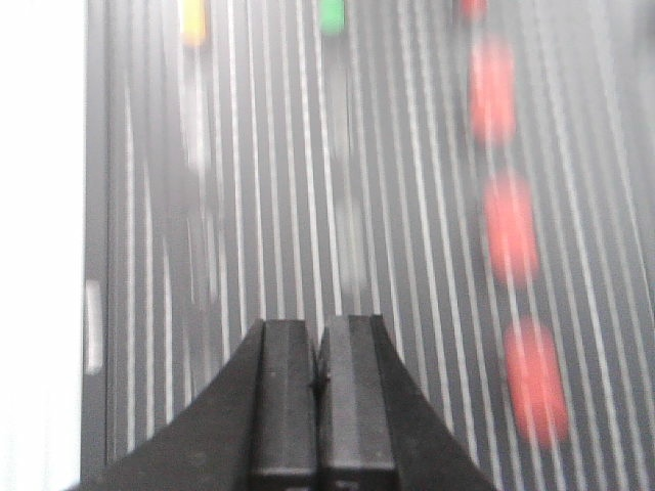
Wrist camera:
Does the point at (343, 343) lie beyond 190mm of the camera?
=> No.
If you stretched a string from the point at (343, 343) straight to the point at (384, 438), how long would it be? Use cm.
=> The distance is about 2.8cm.
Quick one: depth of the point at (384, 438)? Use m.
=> 0.076m.
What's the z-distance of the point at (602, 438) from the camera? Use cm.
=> 38.4cm, roughly.
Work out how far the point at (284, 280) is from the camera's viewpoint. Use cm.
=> About 41.9cm from the camera.
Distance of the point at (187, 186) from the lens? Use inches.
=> It's 16.9in away.
